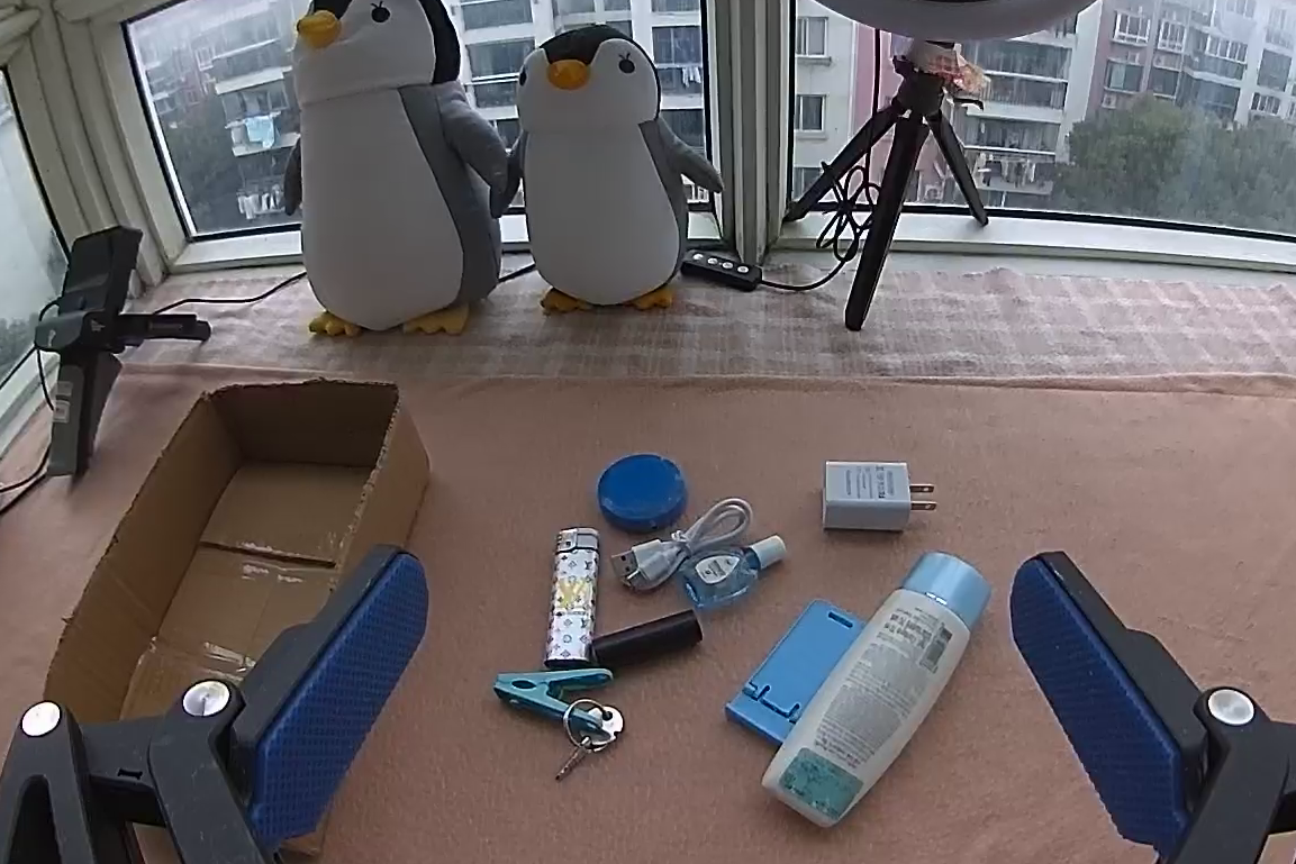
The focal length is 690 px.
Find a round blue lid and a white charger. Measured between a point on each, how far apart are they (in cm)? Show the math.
Round blue lid: at (641, 492), depth: about 38.0 cm
White charger: at (866, 492), depth: about 36.2 cm
Offset in the image plane: about 12.2 cm
Depth offset = 38.0 - 36.2 = 1.8 cm
Straight-line distance = sqrt(offset in the image plane^2 + depth offset^2) = sqrt(12.2^2 + 1.8^2) = 12.3 cm
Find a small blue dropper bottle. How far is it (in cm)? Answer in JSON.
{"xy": [722, 573], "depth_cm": 33.2}
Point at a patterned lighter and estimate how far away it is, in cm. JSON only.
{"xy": [578, 547], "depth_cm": 35.4}
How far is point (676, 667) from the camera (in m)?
0.307
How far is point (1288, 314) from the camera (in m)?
0.522
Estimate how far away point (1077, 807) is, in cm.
22.9
